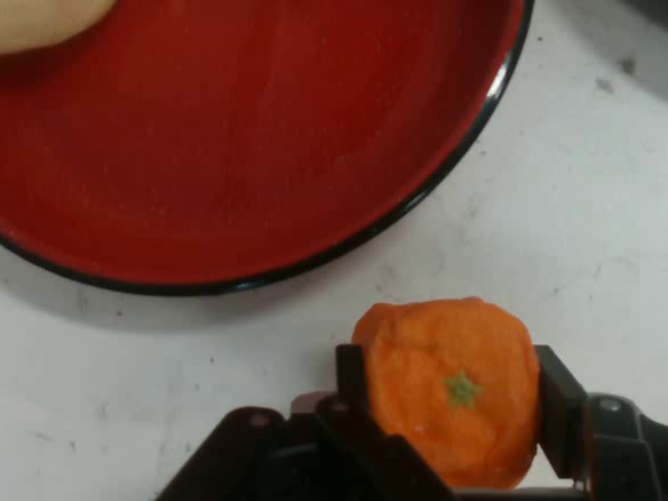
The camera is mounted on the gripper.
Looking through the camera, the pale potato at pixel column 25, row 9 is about 0.244 meters away.
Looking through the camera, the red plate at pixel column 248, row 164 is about 0.265 meters away.
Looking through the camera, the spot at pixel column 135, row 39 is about 0.279 meters away.
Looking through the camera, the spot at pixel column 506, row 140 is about 0.260 meters away.
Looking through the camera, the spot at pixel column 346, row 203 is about 0.248 meters away.
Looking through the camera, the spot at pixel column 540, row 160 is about 0.258 meters away.
